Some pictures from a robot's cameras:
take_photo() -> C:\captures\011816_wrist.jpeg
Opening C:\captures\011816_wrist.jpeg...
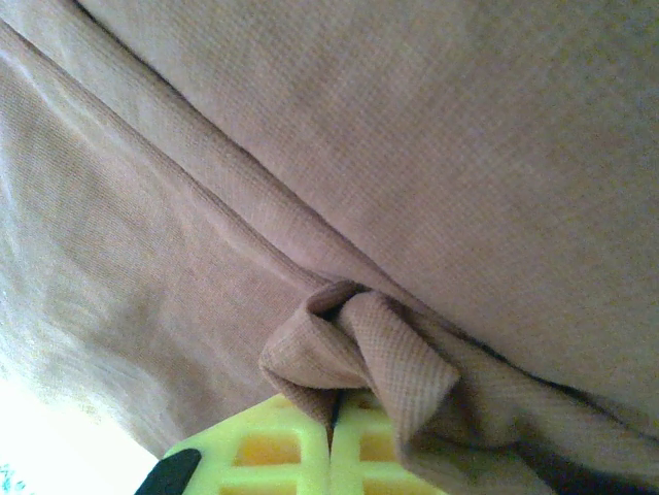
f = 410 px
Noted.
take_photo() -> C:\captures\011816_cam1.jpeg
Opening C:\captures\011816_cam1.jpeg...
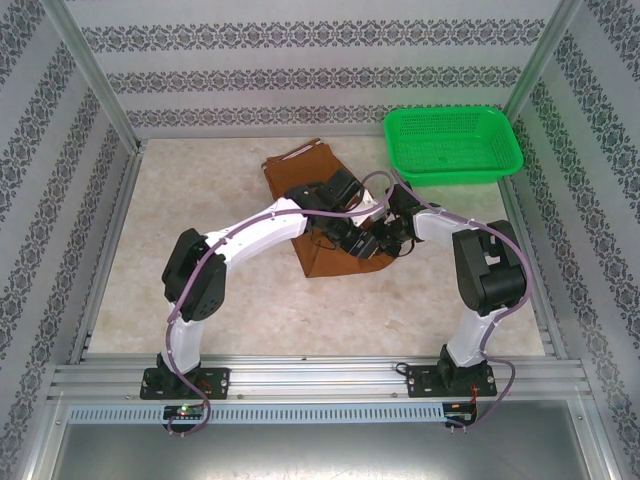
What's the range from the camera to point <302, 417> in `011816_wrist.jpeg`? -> about 2.9 inches
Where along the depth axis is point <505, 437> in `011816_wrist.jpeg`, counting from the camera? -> about 2.5 inches
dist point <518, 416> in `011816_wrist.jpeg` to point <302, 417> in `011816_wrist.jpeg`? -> about 1.5 inches
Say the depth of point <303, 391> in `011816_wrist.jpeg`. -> about 3.0 inches
